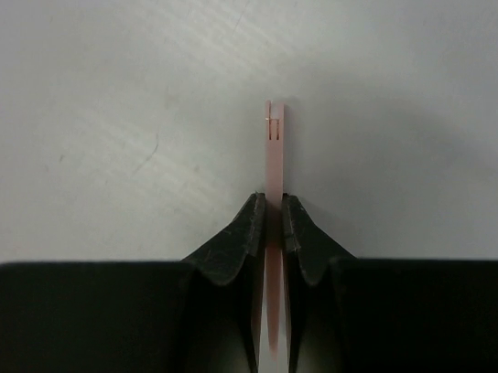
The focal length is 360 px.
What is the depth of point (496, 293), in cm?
3.2
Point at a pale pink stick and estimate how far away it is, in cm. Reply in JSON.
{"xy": [275, 111], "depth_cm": 14.6}
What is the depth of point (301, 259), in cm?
8.1
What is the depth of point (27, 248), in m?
0.159
